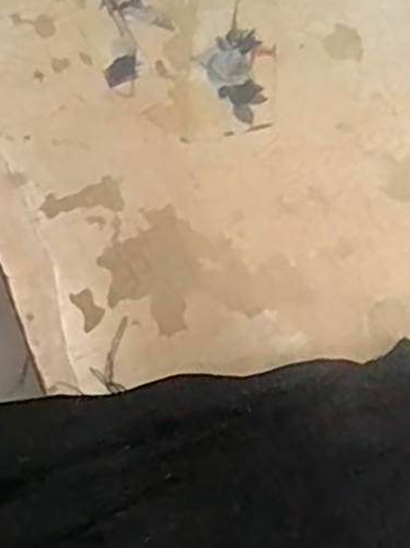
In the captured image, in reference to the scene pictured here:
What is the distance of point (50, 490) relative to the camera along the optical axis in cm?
27.0

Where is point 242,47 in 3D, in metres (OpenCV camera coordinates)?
(0.020, -0.121, 0.393)

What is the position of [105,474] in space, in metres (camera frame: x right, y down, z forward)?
(-0.034, 0.065, 0.269)

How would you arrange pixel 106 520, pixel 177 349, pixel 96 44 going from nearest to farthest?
pixel 106 520, pixel 177 349, pixel 96 44

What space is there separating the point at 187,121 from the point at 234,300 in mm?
98

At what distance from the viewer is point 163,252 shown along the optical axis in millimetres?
338

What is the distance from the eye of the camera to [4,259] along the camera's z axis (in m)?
0.33

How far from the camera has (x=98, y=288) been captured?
0.33 m

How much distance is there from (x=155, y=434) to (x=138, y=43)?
20.9 centimetres

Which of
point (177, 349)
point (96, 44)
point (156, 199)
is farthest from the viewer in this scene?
point (96, 44)

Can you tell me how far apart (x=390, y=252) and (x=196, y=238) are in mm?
86

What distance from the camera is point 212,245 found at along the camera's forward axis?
34.1 cm

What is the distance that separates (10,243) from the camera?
333 millimetres

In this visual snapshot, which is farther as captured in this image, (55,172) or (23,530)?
(55,172)

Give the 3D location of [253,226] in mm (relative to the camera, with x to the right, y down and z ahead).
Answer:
(22, -22, 345)

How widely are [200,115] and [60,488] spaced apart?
0.614 feet

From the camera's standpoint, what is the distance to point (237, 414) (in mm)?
278

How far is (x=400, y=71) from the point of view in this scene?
39.3 centimetres

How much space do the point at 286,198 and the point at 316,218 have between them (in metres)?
0.02

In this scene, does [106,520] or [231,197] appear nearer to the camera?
[106,520]

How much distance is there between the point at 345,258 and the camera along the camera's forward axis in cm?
33.9

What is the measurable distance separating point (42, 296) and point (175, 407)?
7.9cm

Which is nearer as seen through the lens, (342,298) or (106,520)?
(106,520)
